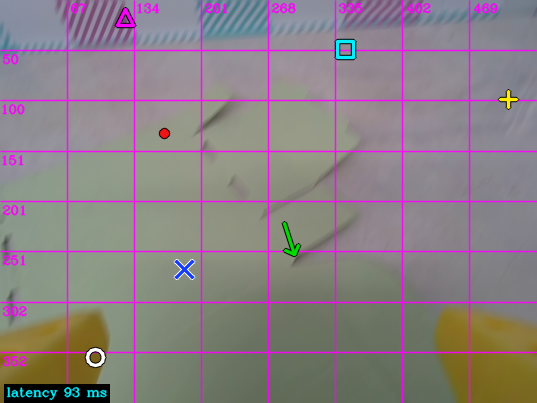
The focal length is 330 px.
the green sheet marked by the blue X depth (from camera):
0.187m
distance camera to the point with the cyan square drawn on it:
0.330m
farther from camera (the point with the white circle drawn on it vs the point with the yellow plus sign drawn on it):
the point with the yellow plus sign drawn on it
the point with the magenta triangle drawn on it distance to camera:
0.405m
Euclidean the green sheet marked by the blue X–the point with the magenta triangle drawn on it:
0.367m
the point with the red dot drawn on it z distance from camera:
0.270m
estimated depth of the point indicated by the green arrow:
0.186m
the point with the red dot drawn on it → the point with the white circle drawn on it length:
0.209m
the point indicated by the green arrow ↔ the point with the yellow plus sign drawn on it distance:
0.216m
